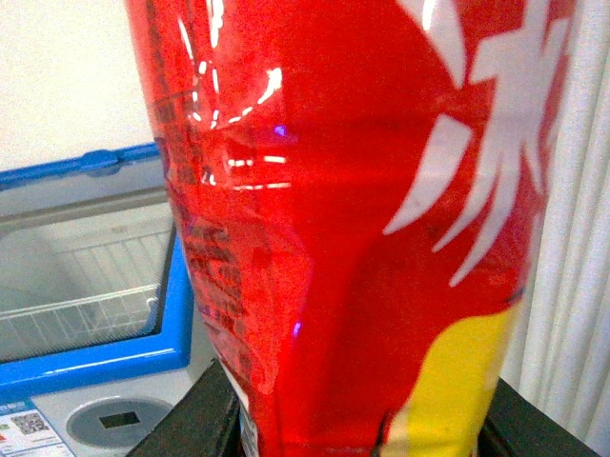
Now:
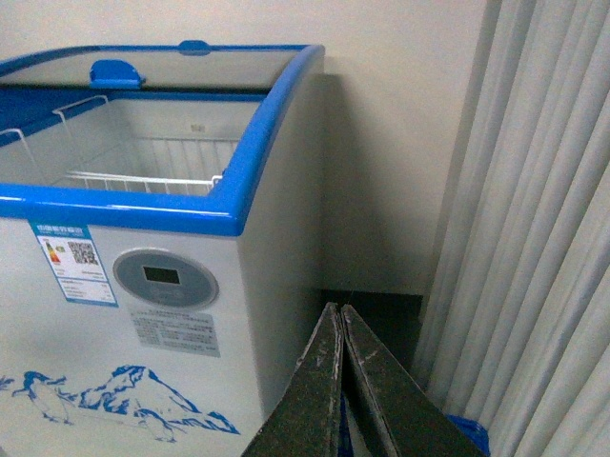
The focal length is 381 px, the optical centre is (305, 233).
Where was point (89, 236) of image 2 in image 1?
[33, 406]
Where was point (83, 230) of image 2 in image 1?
[25, 403]
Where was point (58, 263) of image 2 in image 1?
[4, 440]
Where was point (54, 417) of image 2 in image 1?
out of view
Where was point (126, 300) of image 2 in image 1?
[87, 453]
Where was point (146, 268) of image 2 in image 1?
[102, 418]
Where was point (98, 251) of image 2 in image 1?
[47, 417]
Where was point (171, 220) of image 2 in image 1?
[117, 369]
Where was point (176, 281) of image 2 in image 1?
[136, 420]
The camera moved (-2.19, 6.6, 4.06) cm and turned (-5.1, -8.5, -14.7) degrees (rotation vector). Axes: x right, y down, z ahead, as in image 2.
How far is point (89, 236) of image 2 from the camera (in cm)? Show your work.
In image 1: (33, 406)
Lens distortion: small
With the camera's turn undone = (33, 406) rotated by (5.1, 8.5, 14.7) degrees = (90, 295)
Disparity in y = 295 - 236 = 59 px
Pixels from centre = 295 - 233 = 62 px
Depth = (focal length * move down - pixels from centre * move ahead) / disparity = (381 * 6.6 - 62 * 4.06) / 59 = (2514.6 - 251.72) / 59 = 2262.88 / 59 = 38.4 cm
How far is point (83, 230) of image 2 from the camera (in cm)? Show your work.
In image 1: (25, 403)
Lens distortion: small
With the camera's turn undone = (25, 403) rotated by (5.1, 8.5, 14.7) degrees = (84, 290)
Disparity in y = 290 - 230 = 60 px
Pixels from centre = 290 - 233 = 57 px
Depth = (focal length * move down - pixels from centre * move ahead) / disparity = (381 * 6.6 - 57 * 4.06) / 60 = (2514.6 - 231.42) / 60 = 2283.18 / 60 = 38.1 cm
